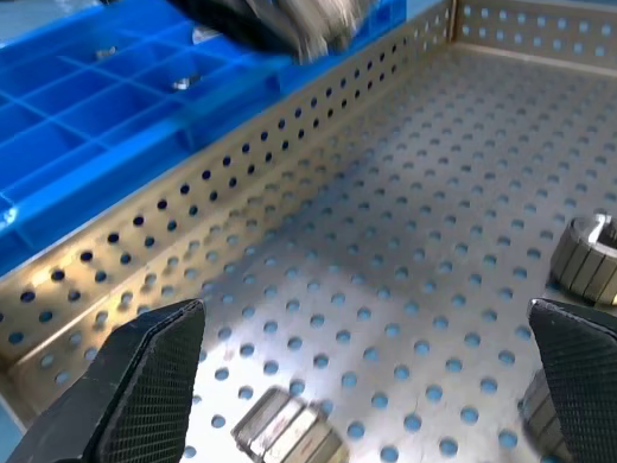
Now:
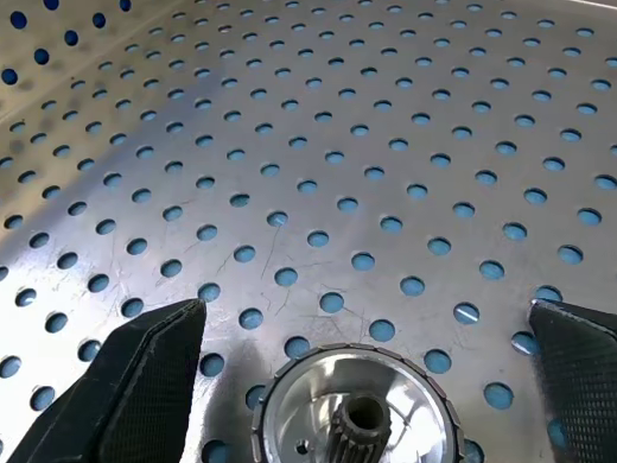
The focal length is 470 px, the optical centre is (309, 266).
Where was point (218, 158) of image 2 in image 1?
[466, 155]
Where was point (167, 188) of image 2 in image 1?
[442, 168]
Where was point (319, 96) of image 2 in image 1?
[515, 128]
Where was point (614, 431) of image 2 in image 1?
on the gripper
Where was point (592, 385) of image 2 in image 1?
on the gripper
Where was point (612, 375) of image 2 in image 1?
on the gripper
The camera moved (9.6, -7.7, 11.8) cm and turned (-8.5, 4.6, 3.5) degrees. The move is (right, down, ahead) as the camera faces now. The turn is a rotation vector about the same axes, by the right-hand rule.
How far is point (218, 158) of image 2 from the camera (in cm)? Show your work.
Match in image 1: (466, 155)
Lens distortion: small
Without the rotation = (466, 155) rotated by (8.5, -4.6, -3.5) degrees = (422, 73)
Parallax in x = 422 - 218 = 204 px
Pixels from centre = 422 - 309 = 113 px
Depth = (focal length · move right - pixels from centre · move ahead) / parallax = (470 · 9.6 - 113 · 11.8) / 204 = (4512 - 1333.4) / 204 = 3178.6 / 204 = 15.6 cm
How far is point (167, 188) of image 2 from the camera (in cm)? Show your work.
Match in image 1: (442, 168)
Lens distortion: small
Without the rotation = (442, 168) rotated by (8.5, -4.6, -3.5) degrees = (398, 88)
Parallax in x = 398 - 167 = 231 px
Pixels from centre = 398 - 309 = 89 px
Depth = (focal length · move right - pixels from centre · move ahead) / parallax = (470 · 9.6 - 89 · 11.8) / 231 = (4512 - 1050.2) / 231 = 3461.8 / 231 = 15.0 cm
